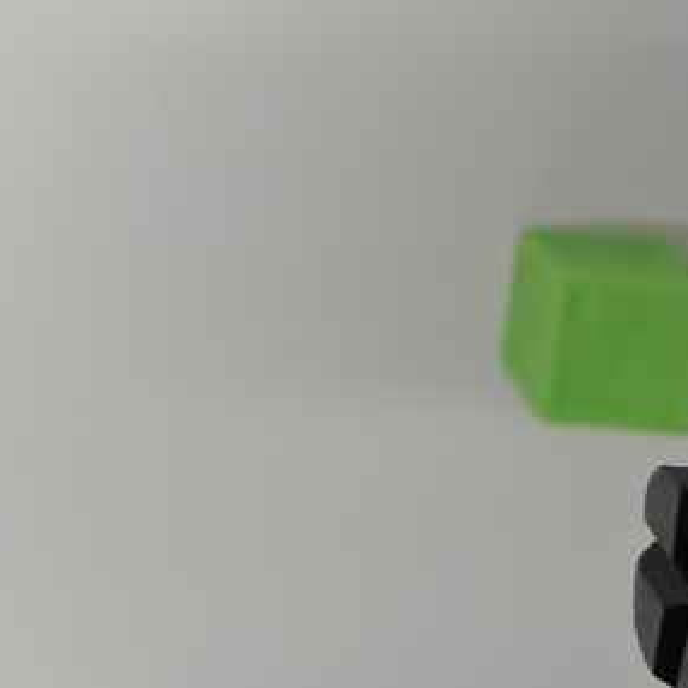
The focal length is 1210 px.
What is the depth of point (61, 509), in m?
0.479
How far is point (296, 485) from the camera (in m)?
0.474
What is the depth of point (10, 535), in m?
0.481
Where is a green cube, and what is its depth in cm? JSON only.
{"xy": [612, 341], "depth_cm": 40.6}
